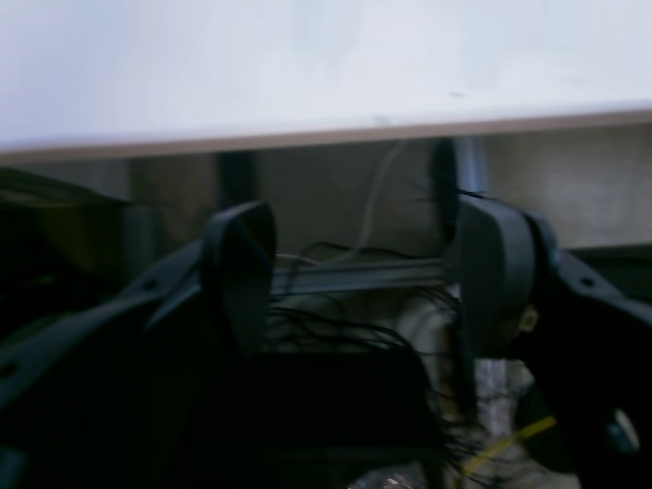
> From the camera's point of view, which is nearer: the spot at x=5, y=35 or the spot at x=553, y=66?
The spot at x=553, y=66.
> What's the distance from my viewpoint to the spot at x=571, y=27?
~159 millimeters.
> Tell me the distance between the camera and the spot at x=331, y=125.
~177 millimeters.
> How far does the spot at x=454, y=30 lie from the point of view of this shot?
~168 millimeters.
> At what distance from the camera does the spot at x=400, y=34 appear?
~172 millimeters.
